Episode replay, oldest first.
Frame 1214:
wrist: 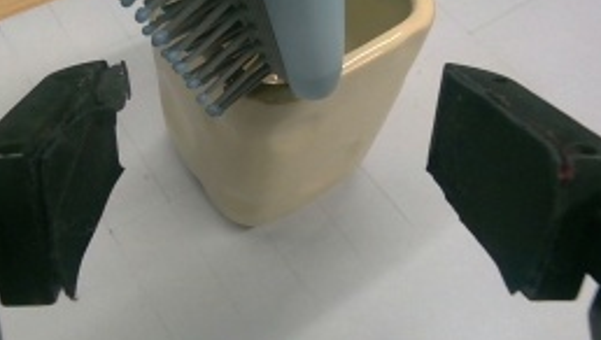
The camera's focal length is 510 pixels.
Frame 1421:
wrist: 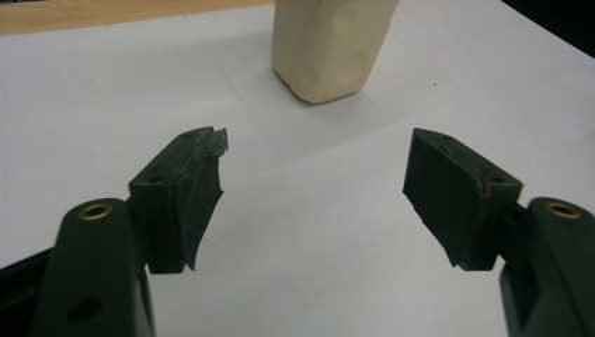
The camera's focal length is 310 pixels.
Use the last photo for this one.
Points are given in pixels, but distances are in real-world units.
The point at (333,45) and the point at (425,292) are 191 mm apart.
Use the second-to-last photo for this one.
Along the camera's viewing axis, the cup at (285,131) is 159 mm out.
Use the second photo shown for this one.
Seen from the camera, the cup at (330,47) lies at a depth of 236 mm.
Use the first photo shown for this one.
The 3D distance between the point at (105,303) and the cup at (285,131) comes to 118 mm.
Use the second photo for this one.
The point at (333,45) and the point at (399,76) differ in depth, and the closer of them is the point at (333,45).
